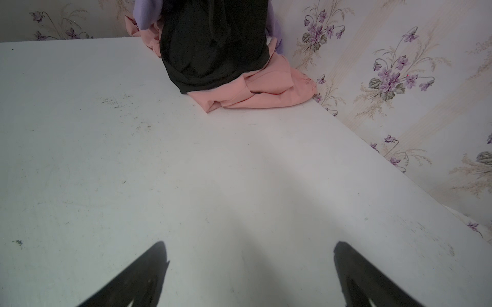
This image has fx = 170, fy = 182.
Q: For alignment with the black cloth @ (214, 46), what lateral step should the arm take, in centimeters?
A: left by 5.9 centimeters
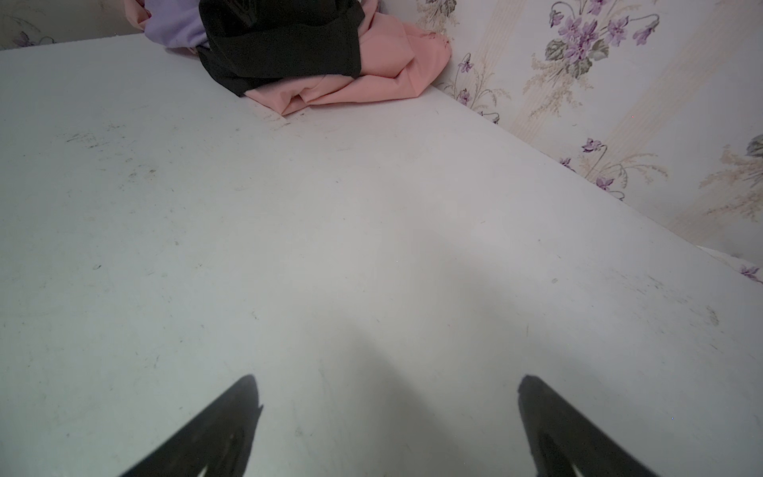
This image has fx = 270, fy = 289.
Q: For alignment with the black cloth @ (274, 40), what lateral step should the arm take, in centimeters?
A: left by 11.6 centimeters
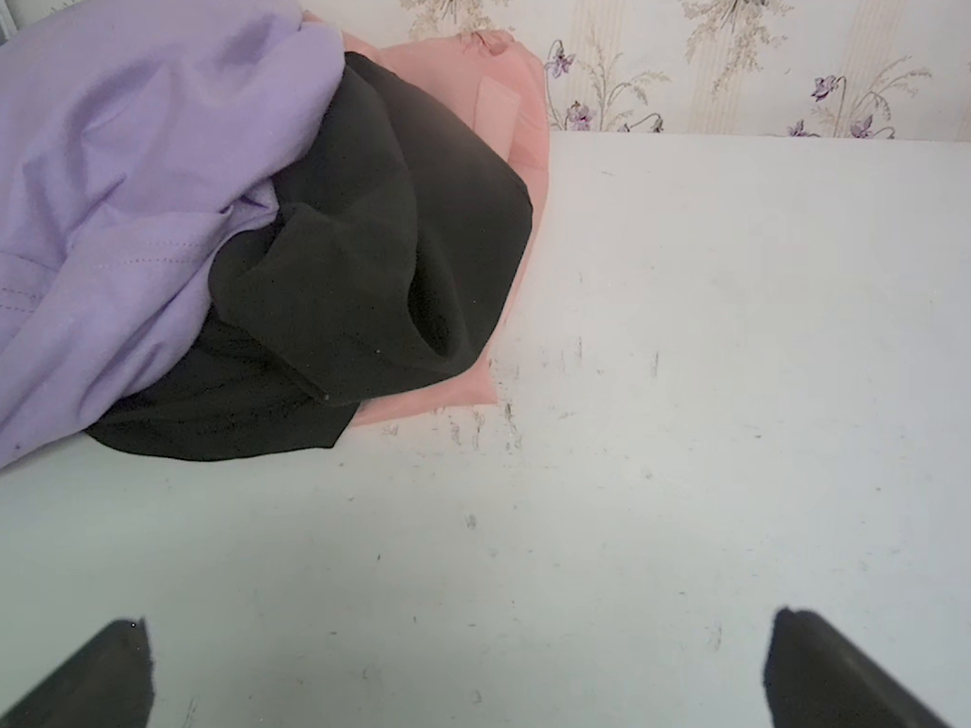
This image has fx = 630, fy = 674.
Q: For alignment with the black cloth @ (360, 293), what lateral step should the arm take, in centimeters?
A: left by 3.0 centimeters
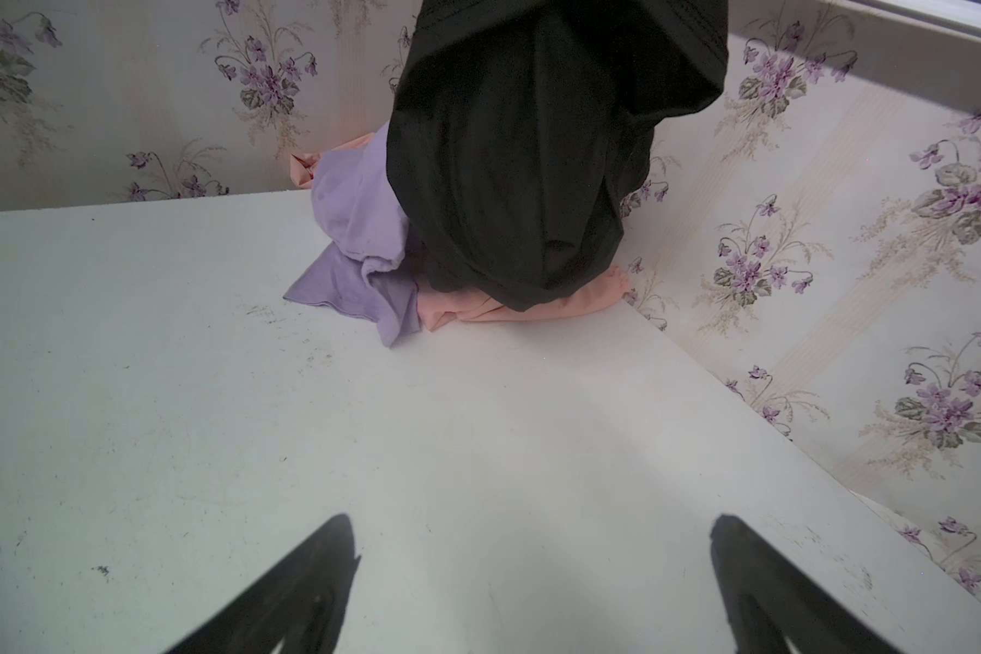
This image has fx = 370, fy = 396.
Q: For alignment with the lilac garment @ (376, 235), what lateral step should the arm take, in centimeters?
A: left by 14.5 centimeters
